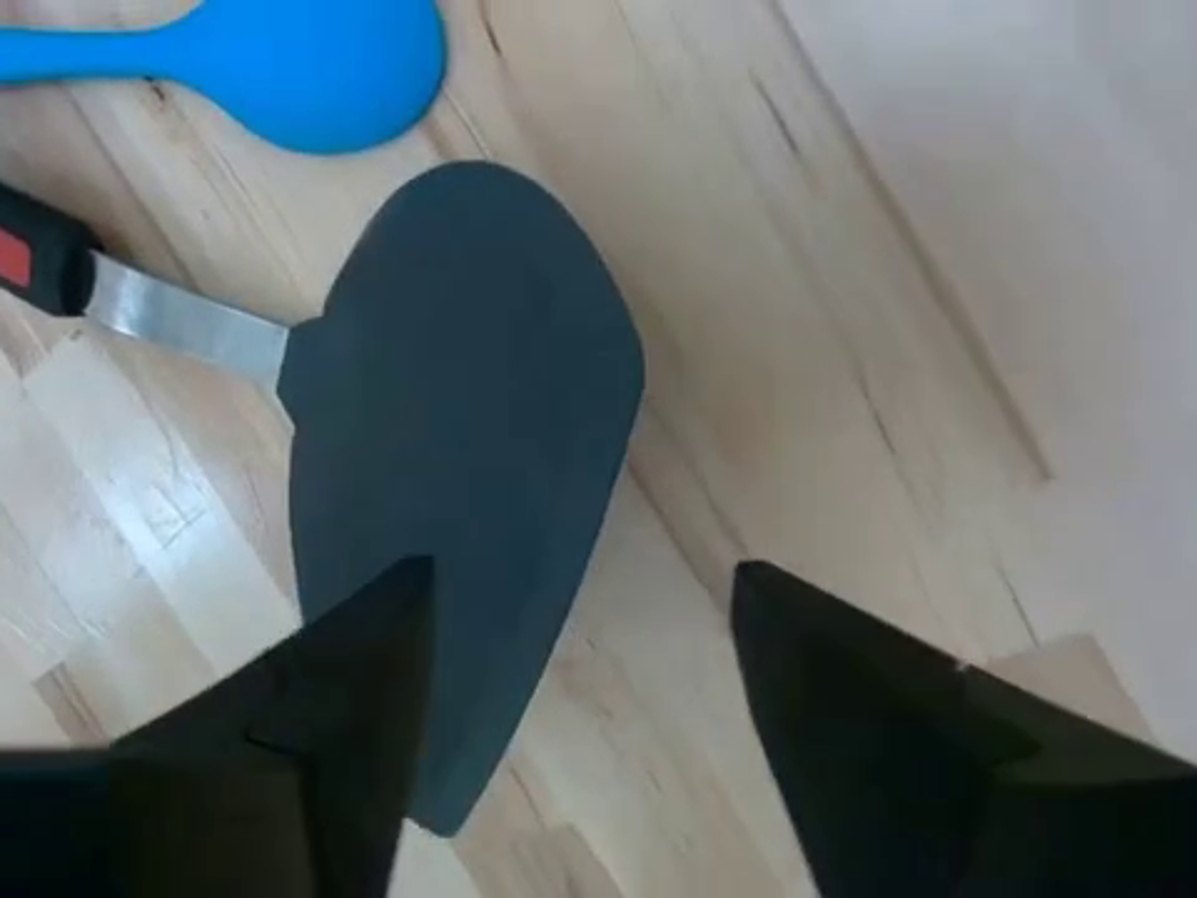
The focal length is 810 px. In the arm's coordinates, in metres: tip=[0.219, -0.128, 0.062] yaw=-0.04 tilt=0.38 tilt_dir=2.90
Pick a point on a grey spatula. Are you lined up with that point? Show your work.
Grey spatula: at (460, 425)
Spot straight below the gripper: (686, 443)
Error right in the image ≈ -0.033 m
Error up in the image ≈ 0.013 m
Image right, in the arm's axes = (cos(yaw), sin(yaw)) = (cos(-0.04), sin(-0.04)) = (0.999, -0.040)
Image up, in the arm's axes = (-sin(yaw), cos(yaw)) = (0.040, 0.999)
Move = error right × image right + error up × image up = -0.033 × (0.999, -0.040) + 0.013 × (0.040, 0.999) = (-0.032, 0.014) m
Goal = tip + move = (0.219, -0.128) + (-0.032, 0.014) = (0.187, -0.114) m
Length of the move = √((-0.032)² + 0.014²) = 0.035 m
Lined up (within 0.02 m)? 0.035 ≥ 0.02, so no
